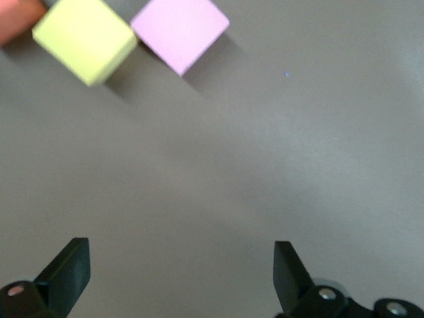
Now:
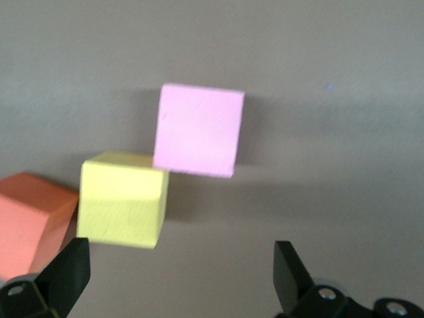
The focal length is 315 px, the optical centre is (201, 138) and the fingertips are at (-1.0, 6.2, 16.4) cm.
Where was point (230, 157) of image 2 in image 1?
[188, 62]
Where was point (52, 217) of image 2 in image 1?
[19, 3]
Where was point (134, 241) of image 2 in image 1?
[76, 69]
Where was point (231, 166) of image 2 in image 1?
[184, 69]
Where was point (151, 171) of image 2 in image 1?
[125, 27]
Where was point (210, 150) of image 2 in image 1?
[179, 45]
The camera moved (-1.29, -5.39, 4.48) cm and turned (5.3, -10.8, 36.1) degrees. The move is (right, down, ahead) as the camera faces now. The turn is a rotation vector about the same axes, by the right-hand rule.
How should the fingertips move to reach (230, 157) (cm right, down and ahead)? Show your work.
Match in image 1: (188, 62)
Lens distortion: small
With the camera's turn undone = (188, 62) rotated by (-5.3, 10.8, -36.1) degrees = (211, 94)
Disparity in y = 94 - 157 = -63 px
Pixels from centre = 94 - 138 = -44 px
Depth = (focal length × move down - pixels from centre × move ahead) / disparity = (315 × (-5.39) - (-44) × 4.48) / (-63) = (-1697.85 - (-197.12)) / (-63) = -1500.73 / (-63) = 23.8 cm
Right of the camera = (x - centre x) × depth / focal length = (230 - 201) × 23.8 / 315 = 2.2 cm
Down from the camera = (y - centre y) × depth / focal length = (157 - 138) × 23.8 / 315 = 1.4 cm
From the fingertips = (right, down, depth) - fingertips = (2.2, 1.4, 23.8) - (-1.0, 6.2, 16.4) = (3.2, -4.8, 7.4) cm
Would closing now pinch that exact spot? no
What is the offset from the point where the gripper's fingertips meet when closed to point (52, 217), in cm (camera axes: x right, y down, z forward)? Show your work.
Match in image 1: (19, 3)
Lens distortion: small
With the camera's turn undone = (19, 3) rotated by (-5.3, 10.8, -36.1) degrees = (61, 145)
Disparity in y = 145 - 217 = -72 px
Pixels from centre = 145 - 138 = 7 px
Depth = (focal length × move down - pixels from centre × move ahead) / disparity = (315 × (-5.39) - 7 × 4.48) / (-72) = (-1697.85 - 31.36) / (-72) = -1729.21 / (-72) = 24.0 cm
Right of the camera ≈ -11.5 cm
Down from the camera ≈ 6.1 cm
From the fingertips = (right, down, depth) - fingertips = (-11.5, 6.1, 24.0) - (-1.0, 6.2, 16.4) = (-10.5, -0.1, 7.6) cm
Would closing now pinch that exact spot? no
